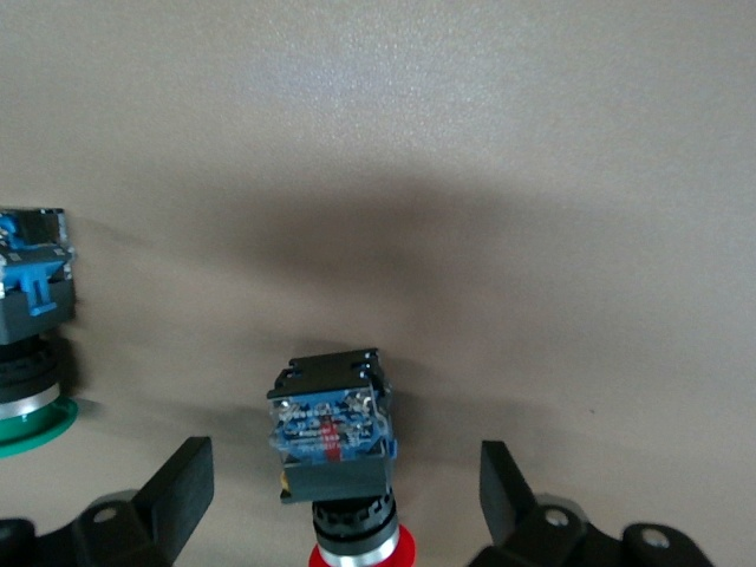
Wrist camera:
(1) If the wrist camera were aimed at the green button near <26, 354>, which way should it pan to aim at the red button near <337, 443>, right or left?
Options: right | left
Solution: right
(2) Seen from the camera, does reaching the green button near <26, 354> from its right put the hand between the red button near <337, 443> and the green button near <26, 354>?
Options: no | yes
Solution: yes
